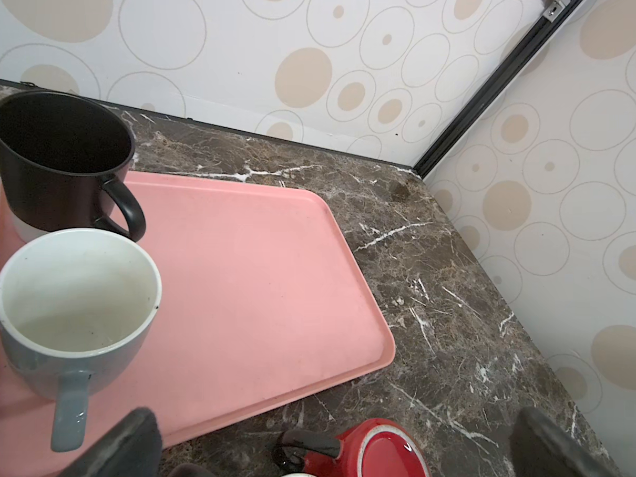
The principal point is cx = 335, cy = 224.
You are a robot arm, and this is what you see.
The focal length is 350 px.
Q: Assuming camera axes x right, y down, z forward, what's the position vector of the handle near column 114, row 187 with respect to the gripper fingertips, in cm?
A: (-16.7, -7.9, 17.5)
